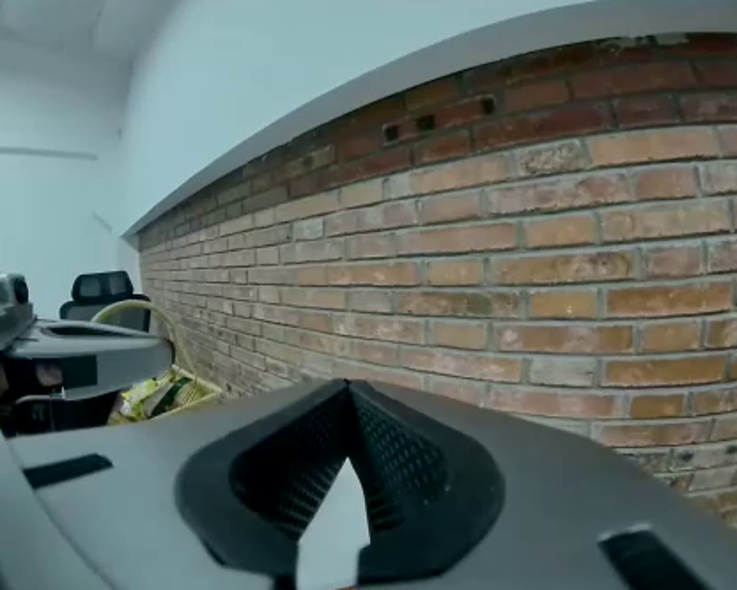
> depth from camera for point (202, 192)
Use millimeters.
966 mm or so.
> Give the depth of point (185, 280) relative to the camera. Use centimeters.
Roughly 117 cm from the viewpoint.
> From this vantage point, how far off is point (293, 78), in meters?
Maybe 0.43 m.
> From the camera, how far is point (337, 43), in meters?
Approximately 0.36 m.
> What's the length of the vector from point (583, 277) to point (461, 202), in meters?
They're about 0.24 m apart.
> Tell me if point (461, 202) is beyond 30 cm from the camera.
Yes
